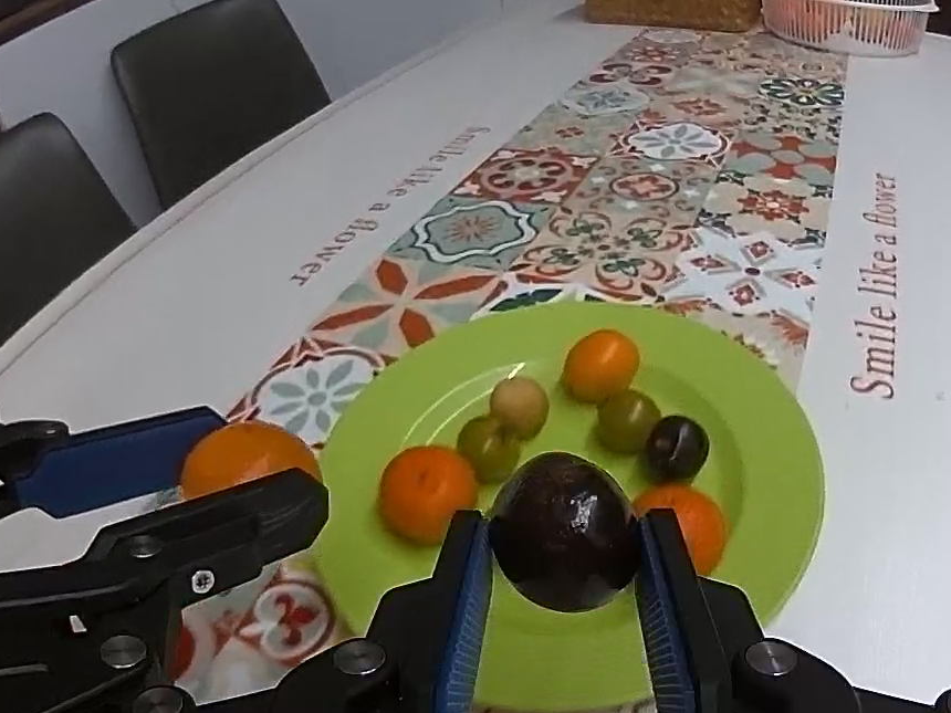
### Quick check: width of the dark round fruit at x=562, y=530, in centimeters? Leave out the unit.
2.5

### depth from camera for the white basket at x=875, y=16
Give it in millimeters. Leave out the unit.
743

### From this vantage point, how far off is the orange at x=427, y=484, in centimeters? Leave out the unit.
26.1

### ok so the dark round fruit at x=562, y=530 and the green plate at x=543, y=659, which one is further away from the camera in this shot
green plate

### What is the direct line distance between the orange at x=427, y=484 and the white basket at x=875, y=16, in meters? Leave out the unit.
0.820

